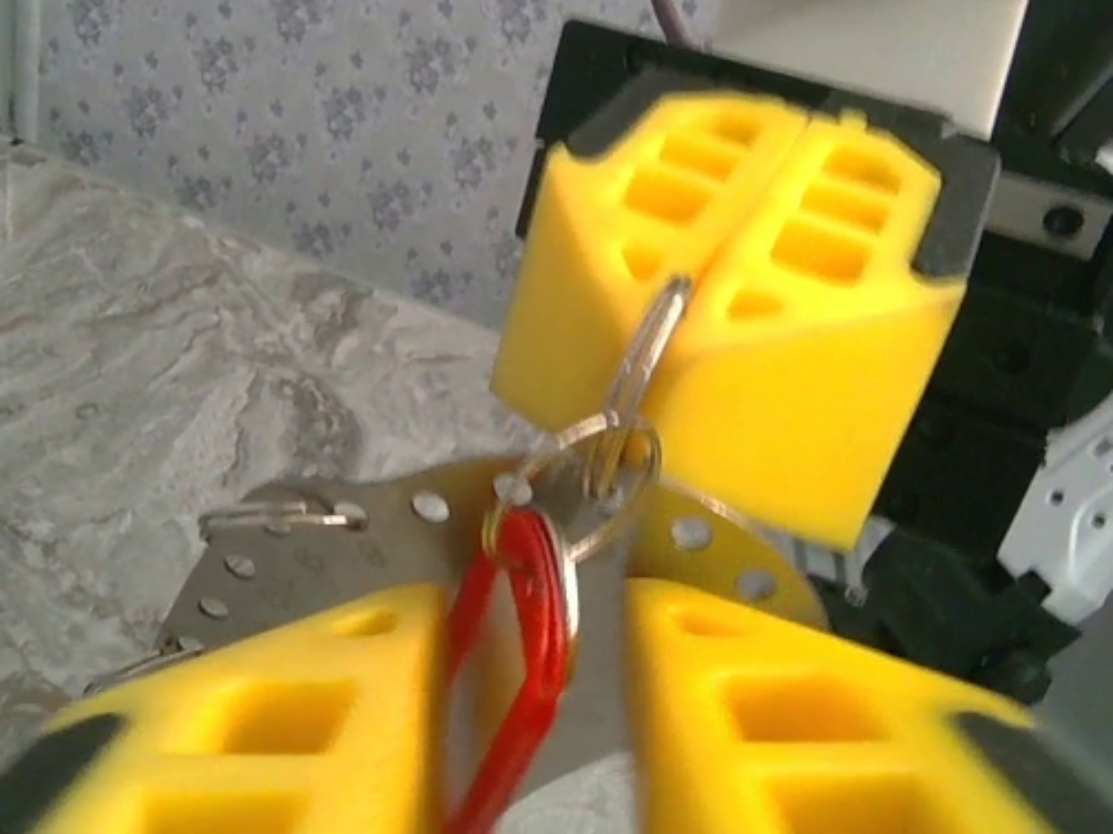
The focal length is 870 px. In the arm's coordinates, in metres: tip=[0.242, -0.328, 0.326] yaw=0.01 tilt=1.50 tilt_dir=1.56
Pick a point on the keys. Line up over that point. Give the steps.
Keys: at (541, 607)
Spot straight below the gripper: (531, 631)
Error right in the image ~ -0.002 m
Error up in the image ~ -0.006 m (measured in the arm's xy plane; from this camera angle, the point appears above the landing spot)
Image right, in the arm's axes = (cos(yaw), sin(yaw)) = (cos(0.01), sin(0.01)) = (1.000, 0.010)
Image up, in the arm's axes = (-sin(yaw), cos(yaw)) = (-0.010, 1.000)
Move = error right * image right + error up * image up = -0.002 * (1.000, 0.010) + (-0.006) * (-0.010, 1.000) = (-0.002, -0.006) m
New position = tip + move = (0.242, -0.328) + (-0.002, -0.006) = (0.240, -0.334) m
Length of the move = sqrt((-0.002)**2 + (-0.006)**2) = 0.006 m
Already lined up (within 0.02 m)? 0.006 < 0.02, so yes
